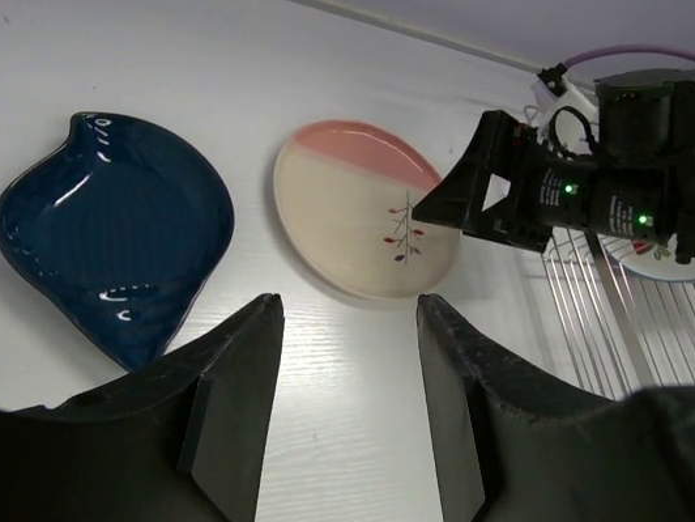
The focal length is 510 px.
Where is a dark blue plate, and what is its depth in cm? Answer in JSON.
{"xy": [116, 225], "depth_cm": 37.7}
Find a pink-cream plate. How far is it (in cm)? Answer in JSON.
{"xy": [352, 181], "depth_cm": 51.0}
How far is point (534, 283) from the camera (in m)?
0.583
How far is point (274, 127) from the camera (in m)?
0.513
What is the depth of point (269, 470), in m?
0.363
